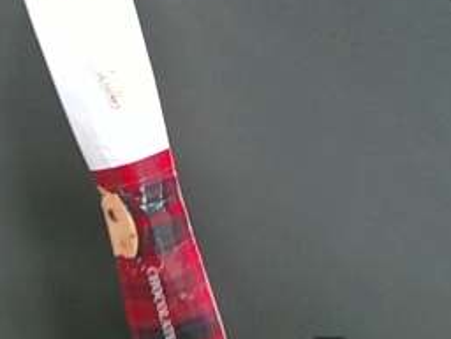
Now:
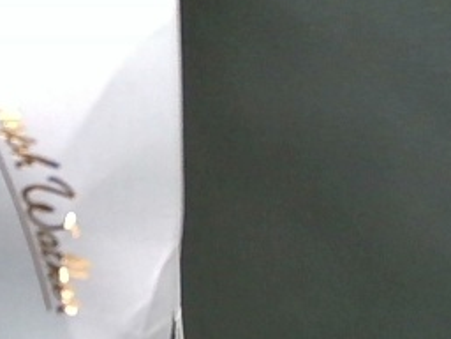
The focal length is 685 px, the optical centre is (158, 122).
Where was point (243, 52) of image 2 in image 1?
[232, 9]
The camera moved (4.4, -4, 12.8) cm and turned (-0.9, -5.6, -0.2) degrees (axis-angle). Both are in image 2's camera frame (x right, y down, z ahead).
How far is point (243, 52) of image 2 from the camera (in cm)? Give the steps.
Match in image 1: (232, 9)
Lens distortion: small
Without the rotation = (232, 9) rotated by (0.9, 5.6, 0.2) degrees = (301, -4)
Parallax in x = 301 − 243 = 58 px
Pixels from centre = 301 − 158 = 143 px
Depth = (focal length × move right − pixels from centre × move ahead) ÷ parallax = (685 × 4.4 − 143 × 12.8) ÷ 58 = (3014 − 1830.4) ÷ 58 = 1183.6 ÷ 58 = 20.4 cm
